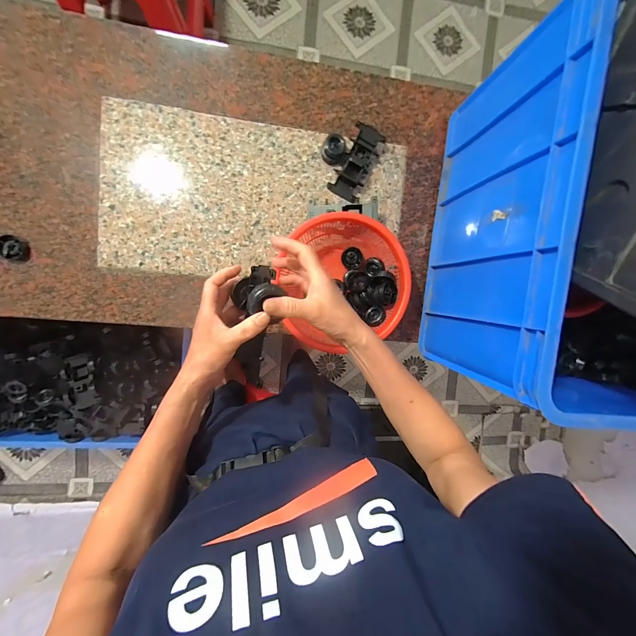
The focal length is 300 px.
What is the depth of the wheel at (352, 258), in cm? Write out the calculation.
Edges: (351, 246), (351, 270)
Real size: about 5.1 cm
Size in the image = 270 - 246 = 24 px
Depth = focal length * real size / size in the image = 300 * 5.1 / 24 = 63.8 cm
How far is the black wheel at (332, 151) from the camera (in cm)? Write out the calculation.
Edges: (334, 133), (334, 166)
Real size: about 7.0 cm
Size in the image = 166 - 133 = 33 px
Depth = focal length * real size / size in the image = 300 * 7.0 / 33 = 63.6 cm
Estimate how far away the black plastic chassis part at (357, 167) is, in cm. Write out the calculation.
Edges: (363, 122), (331, 192)
Real size: about 16.5 cm
Size in the image = sqrt((363 - 331)^2 + (192 - 122)^2) = 77 px
Depth = focal length * real size / size in the image = 300 * 16.5 / 77 = 64.3 cm
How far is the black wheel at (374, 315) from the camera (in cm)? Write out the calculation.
Edges: (364, 316), (385, 316)
Real size: about 4.7 cm
Size in the image = 385 - 364 = 21 px
Depth = focal length * real size / size in the image = 300 * 4.7 / 21 = 67.1 cm
